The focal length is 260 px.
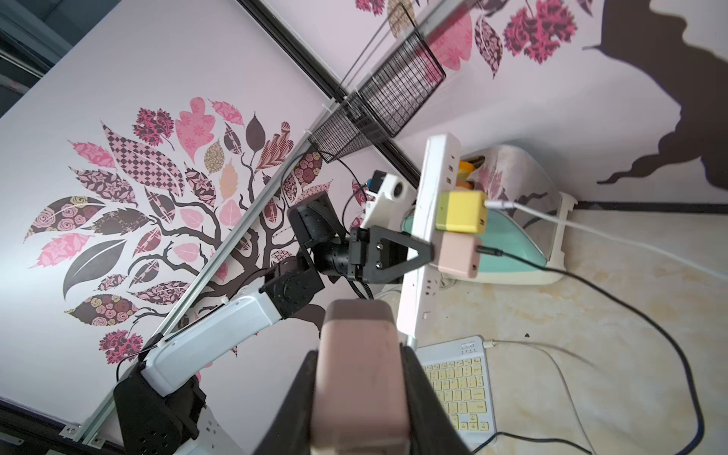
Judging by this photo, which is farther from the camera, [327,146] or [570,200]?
[327,146]

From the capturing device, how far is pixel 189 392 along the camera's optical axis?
0.37 m

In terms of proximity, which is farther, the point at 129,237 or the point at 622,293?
the point at 129,237

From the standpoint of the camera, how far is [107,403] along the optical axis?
0.60 metres

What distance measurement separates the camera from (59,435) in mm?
560

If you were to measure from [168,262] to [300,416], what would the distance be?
740 mm

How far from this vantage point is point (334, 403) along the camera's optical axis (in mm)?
68

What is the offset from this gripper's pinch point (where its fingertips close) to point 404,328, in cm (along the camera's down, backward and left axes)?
(6.3, -18.8, -5.4)

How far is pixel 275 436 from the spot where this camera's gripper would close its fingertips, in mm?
40

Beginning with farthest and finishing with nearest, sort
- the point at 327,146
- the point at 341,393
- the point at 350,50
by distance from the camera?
the point at 327,146, the point at 350,50, the point at 341,393

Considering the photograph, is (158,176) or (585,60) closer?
(585,60)

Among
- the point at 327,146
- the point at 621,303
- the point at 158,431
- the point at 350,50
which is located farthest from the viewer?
the point at 327,146

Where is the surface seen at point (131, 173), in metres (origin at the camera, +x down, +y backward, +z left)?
(-0.100, -0.601, 0.529)

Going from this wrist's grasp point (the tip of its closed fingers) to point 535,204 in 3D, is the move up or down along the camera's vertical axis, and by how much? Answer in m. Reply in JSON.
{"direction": "up", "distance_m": 0.073}

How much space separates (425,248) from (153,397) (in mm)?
379

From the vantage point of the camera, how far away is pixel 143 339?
64.0 centimetres

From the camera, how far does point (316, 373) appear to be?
3.14 inches

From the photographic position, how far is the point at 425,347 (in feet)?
1.80

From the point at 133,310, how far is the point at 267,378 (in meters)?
0.39

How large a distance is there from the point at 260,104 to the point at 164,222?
0.37 meters

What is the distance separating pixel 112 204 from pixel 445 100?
79.0 centimetres

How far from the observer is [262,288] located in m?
0.36

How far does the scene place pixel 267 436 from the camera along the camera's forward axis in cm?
6.0

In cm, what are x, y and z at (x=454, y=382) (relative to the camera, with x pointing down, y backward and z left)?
(27.5, -45.7, -18.0)

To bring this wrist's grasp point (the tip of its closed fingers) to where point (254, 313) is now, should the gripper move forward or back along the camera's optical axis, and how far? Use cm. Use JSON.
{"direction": "forward", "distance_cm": 26.3}

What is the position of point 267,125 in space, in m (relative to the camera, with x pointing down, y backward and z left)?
(-0.239, -0.701, 0.241)
